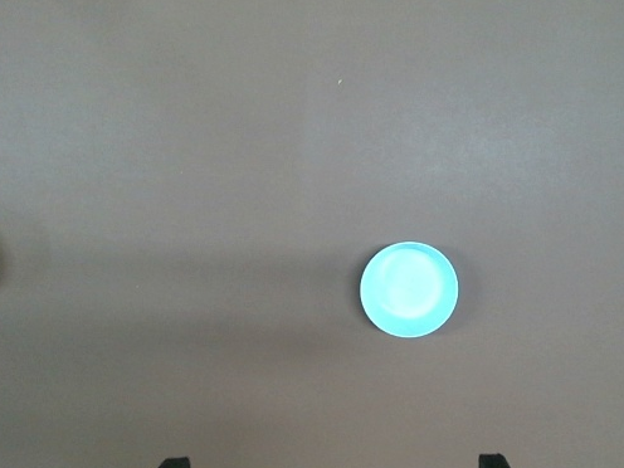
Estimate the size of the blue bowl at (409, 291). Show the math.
Real size ≈ 12.5 cm
Edges: (359, 289), (458, 289)
Size in the image = 458 - 359 = 99 px
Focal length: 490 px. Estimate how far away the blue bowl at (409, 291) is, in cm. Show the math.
Depth = focal length · real size / size in the image = 490 · 12.5 / 99 = 61.9 cm
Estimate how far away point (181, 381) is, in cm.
67.7
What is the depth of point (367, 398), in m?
0.671
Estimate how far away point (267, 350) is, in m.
0.664
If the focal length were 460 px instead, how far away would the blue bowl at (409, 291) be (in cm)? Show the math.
Depth = focal length · real size / size in the image = 460 · 12.5 / 99 = 58.1 cm
